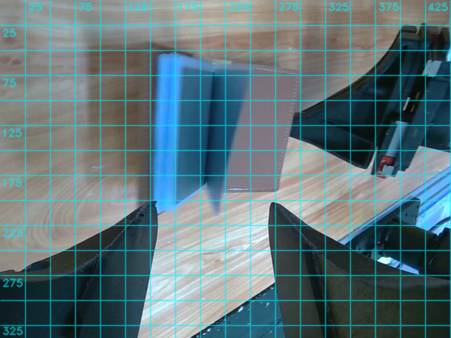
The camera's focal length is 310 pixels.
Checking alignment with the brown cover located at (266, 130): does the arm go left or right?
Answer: Right.
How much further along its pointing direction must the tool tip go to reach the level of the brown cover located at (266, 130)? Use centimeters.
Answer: 10.1 cm.
